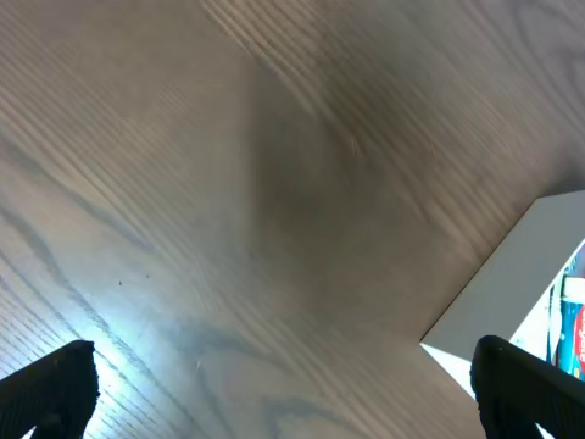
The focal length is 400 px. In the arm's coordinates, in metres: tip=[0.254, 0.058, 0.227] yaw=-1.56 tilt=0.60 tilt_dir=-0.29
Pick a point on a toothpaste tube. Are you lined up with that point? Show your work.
Toothpaste tube: at (573, 343)
Going straight down, the gripper lands at: (216, 292)
Offset right in the image ≈ 0.328 m
Offset up in the image ≈ -0.048 m
Image right, in the arm's axes = (cos(yaw), sin(yaw)) = (cos(-1.56), sin(-1.56)) = (0.011, -1.000)
Image up, in the arm's axes = (-sin(yaw), cos(yaw)) = (1.000, 0.011)
Move = offset right × image right + offset up × image up = 0.328 × (0.011, -1.000) + (-0.048) × (1.000, 0.011) = (-0.044, -0.329) m
New position = tip + move = (0.254, 0.058) + (-0.044, -0.329) = (0.210, -0.271) m
Distance to move = √((-0.044)² + (-0.329)²) = 0.332 m
Lined up (within 0.02 m)? 0.332 ≥ 0.02, so no
